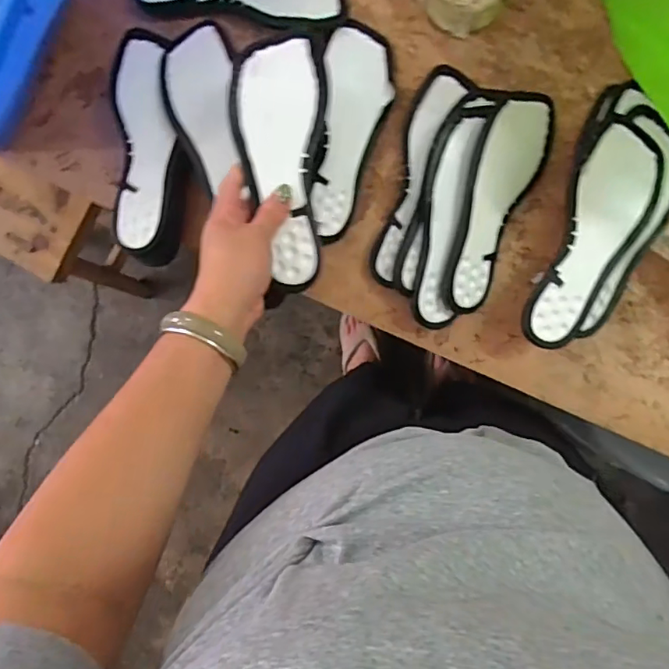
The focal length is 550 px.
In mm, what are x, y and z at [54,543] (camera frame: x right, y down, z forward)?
(-158, 117, 307)

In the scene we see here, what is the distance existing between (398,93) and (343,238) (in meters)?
0.165

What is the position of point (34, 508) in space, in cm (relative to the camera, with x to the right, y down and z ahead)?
(-17.4, 10.1, 31.8)

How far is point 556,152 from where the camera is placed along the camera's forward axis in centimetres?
56.9

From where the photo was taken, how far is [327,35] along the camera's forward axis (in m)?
0.578

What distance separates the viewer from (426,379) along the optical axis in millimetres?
1206

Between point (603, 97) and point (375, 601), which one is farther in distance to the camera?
point (603, 97)

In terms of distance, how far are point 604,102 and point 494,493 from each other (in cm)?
45.5

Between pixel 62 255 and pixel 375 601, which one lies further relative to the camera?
pixel 62 255

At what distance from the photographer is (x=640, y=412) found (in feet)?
1.929

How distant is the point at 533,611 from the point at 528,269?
1.472ft

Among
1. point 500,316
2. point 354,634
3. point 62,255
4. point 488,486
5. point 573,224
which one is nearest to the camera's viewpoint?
point 354,634

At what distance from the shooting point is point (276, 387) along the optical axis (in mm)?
1375

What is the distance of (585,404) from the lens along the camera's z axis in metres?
0.595

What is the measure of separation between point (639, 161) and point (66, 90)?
2.038 ft

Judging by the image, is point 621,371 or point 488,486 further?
point 621,371

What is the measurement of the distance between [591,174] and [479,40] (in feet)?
0.616

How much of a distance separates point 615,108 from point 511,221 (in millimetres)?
146

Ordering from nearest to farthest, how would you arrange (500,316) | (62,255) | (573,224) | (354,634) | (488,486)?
(354,634)
(488,486)
(573,224)
(500,316)
(62,255)

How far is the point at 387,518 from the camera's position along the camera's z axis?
0.291m

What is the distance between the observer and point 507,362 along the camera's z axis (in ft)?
1.974

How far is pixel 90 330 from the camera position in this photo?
1407 millimetres

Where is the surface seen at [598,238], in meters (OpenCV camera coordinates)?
(0.256, -0.093, 0.529)
